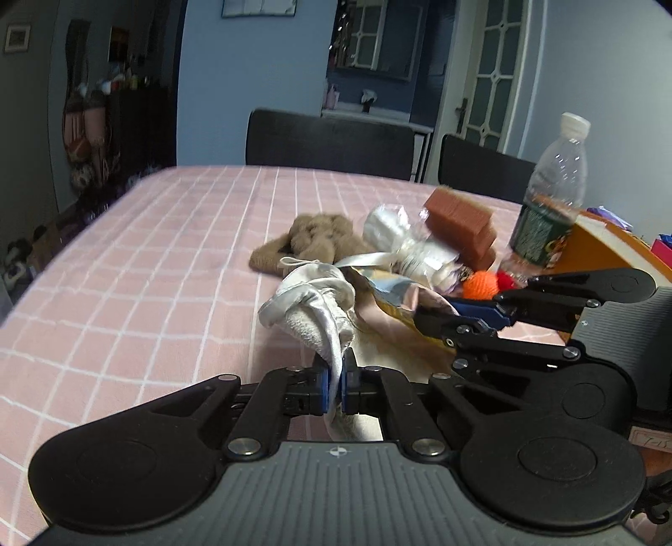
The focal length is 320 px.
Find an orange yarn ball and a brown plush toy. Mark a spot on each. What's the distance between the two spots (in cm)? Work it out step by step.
Orange yarn ball: pixel (481, 285), depth ≈ 29.2 cm
Brown plush toy: pixel (325, 237), depth ≈ 28.6 cm
Offset across the image ≈ 16.2 cm
Depth offset = 29.2 - 28.6 = 0.6 cm
Straight-line distance = √(offset across the image² + depth offset²) = √(16.2² + 0.6²) = 16.2 cm
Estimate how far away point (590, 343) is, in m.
0.10
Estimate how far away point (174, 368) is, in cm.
19.9
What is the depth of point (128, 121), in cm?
218.7
